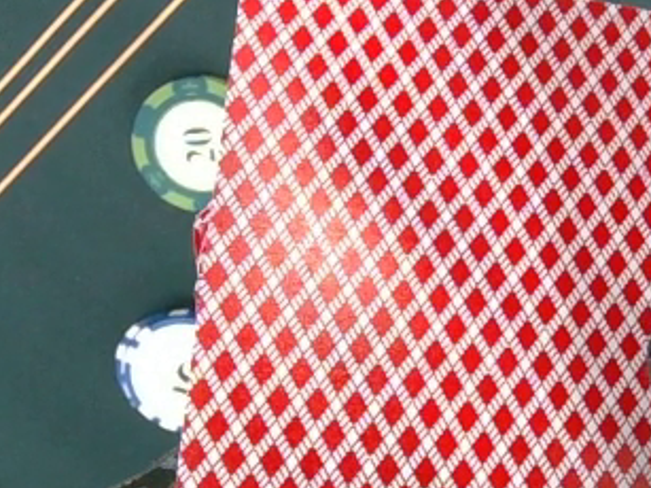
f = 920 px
(1) Check whether the distance from the camera to the point at (x=45, y=416) exceeds 40 centimetres. Write 1 for yes and 0 for no.
Solution: 0
(2) Compare the depth of the point at (x=24, y=285) and the point at (x=473, y=457); which is closer to the camera?
Solution: Measured from the camera, the closer of the point at (x=24, y=285) and the point at (x=473, y=457) is the point at (x=473, y=457).
(3) Estimate the distance between the camera and the point at (x=329, y=124).
Solution: Looking through the camera, the point at (x=329, y=124) is about 10 centimetres away.
(4) What's the depth of the point at (x=355, y=389) in this frame?
Solution: The point at (x=355, y=389) is at a depth of 10 centimetres.
(5) Check: the point at (x=562, y=289) nearer than 23 centimetres to camera? Write 1 for yes and 0 for no.
Solution: 1
(6) Distance of the point at (x=632, y=96) from the lens?
Solution: From the lens, the point at (x=632, y=96) is about 10 centimetres away.
